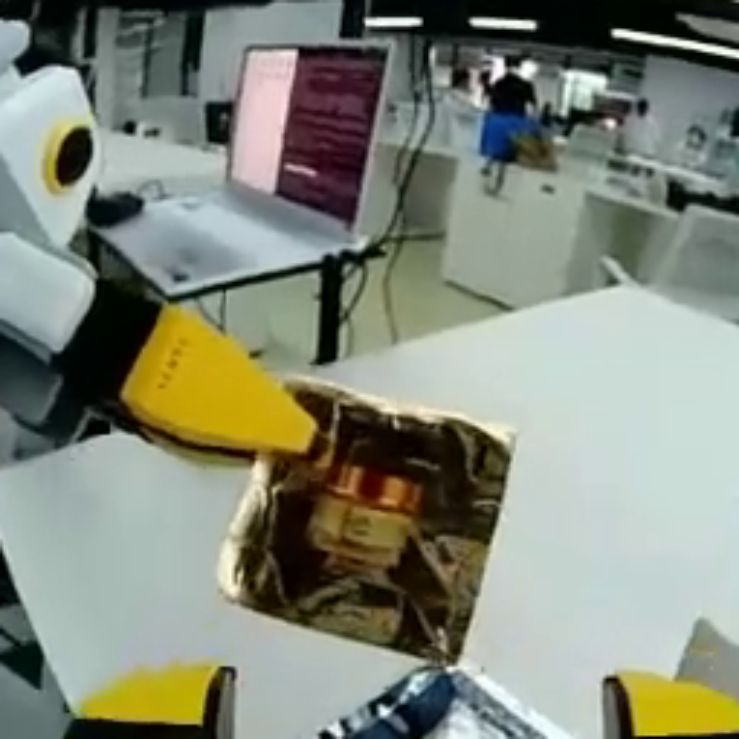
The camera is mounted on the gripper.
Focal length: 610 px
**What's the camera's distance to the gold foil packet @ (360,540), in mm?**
about 150 mm

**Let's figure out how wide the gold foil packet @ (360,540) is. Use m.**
about 0.063 m

